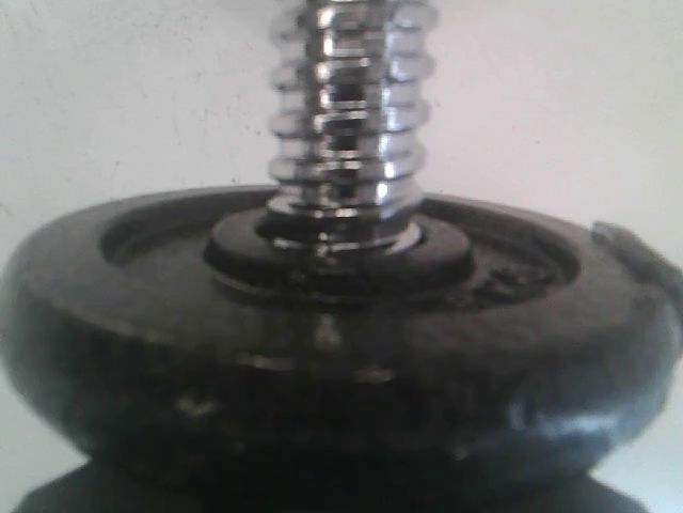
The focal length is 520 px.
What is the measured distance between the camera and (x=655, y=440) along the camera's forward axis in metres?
0.23

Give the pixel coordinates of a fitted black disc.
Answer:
(342, 322)

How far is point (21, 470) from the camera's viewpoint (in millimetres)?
144

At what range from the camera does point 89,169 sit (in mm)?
143

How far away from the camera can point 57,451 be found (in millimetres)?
148

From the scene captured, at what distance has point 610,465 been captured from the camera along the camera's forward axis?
0.22 meters

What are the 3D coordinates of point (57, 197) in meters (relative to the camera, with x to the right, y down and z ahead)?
(-0.075, -0.010, 0.141)

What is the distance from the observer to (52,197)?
0.462ft

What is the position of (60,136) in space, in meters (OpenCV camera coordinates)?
(-0.074, -0.026, 0.140)

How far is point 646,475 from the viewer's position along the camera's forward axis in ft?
0.75

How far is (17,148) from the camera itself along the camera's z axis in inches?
5.38
